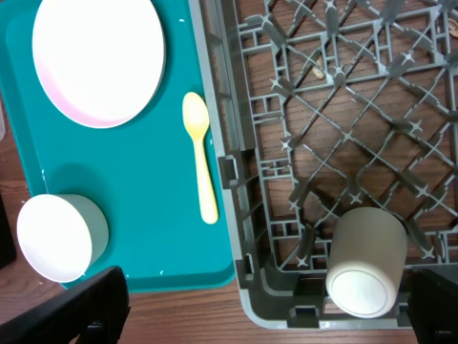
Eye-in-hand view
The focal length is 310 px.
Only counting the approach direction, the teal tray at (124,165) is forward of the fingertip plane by 12 inches.
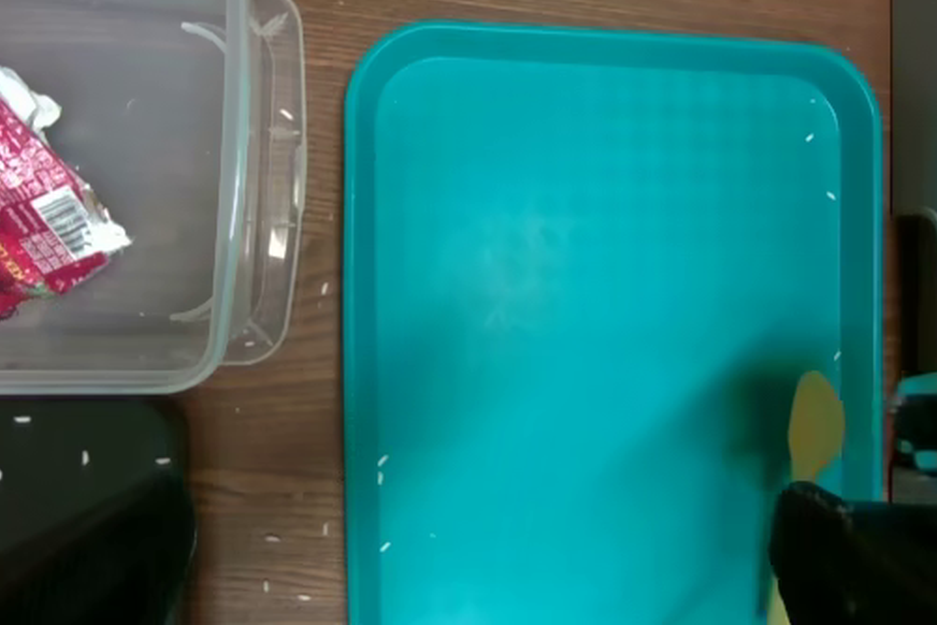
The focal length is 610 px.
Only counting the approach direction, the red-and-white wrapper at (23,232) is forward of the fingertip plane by 7 inches.
